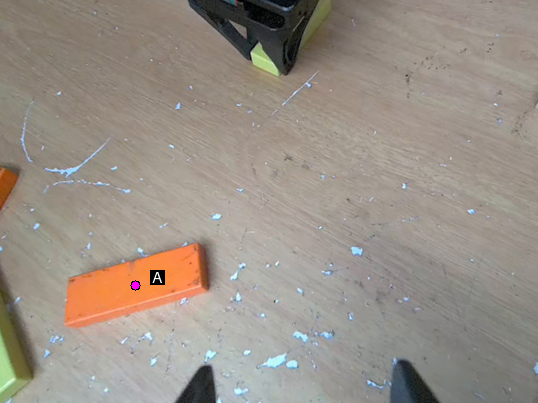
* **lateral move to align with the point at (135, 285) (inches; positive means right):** -4.1
